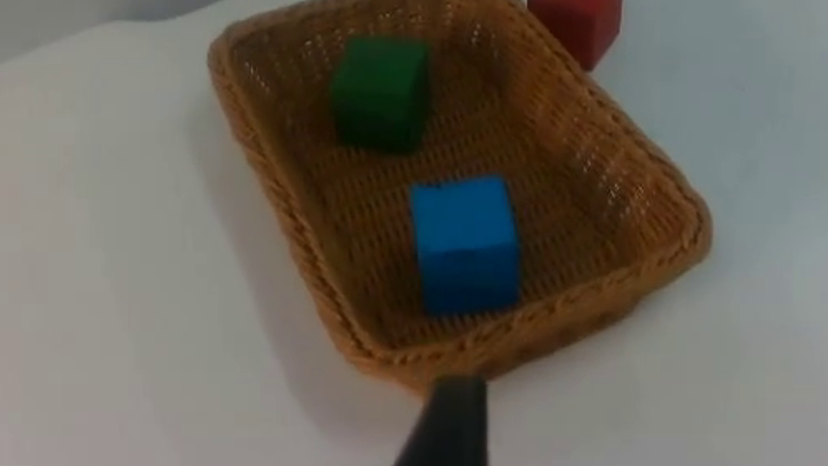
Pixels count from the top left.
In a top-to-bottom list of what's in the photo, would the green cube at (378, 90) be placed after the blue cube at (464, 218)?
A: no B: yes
A
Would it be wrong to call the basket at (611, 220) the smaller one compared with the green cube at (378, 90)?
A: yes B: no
A
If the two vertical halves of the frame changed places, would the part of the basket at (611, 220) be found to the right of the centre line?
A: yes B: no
B
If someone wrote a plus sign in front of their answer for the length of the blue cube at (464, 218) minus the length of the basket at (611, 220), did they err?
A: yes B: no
A
